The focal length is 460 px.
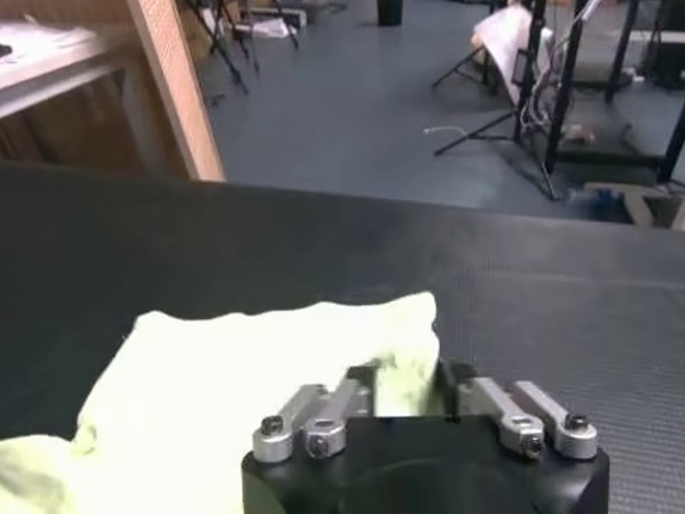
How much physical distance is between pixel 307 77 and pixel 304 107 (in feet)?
1.927

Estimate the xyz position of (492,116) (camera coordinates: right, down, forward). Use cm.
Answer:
(84.2, -78.5, 252.6)

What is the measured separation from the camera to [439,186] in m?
1.957

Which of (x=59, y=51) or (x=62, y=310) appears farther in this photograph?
(x=59, y=51)

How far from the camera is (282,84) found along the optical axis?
3176mm

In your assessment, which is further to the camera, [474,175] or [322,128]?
[322,128]

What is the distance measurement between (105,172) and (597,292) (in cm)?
40.5

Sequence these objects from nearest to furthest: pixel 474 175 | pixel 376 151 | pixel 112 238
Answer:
pixel 112 238 → pixel 474 175 → pixel 376 151

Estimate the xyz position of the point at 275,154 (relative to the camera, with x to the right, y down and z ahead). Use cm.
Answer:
(-32.8, -50.6, 233.8)

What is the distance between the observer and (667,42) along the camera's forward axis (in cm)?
276.0

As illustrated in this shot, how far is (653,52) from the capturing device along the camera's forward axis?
2.816 m

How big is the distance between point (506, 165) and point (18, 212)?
1986 mm

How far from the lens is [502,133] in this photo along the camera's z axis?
2.310m

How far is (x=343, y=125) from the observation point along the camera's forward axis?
2574 millimetres

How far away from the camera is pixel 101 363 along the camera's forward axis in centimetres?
25.1

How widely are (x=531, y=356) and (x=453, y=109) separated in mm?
2657

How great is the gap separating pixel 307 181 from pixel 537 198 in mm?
993

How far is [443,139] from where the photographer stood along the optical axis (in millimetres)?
2333

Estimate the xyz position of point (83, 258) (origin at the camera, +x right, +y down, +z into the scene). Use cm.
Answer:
(-17.3, 0.1, 32.6)

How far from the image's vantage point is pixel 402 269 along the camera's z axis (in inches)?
11.33

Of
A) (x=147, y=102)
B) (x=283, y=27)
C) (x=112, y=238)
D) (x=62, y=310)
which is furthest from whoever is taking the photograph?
(x=283, y=27)

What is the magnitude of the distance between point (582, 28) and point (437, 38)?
2.722 meters

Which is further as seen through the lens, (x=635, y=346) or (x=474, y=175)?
(x=474, y=175)
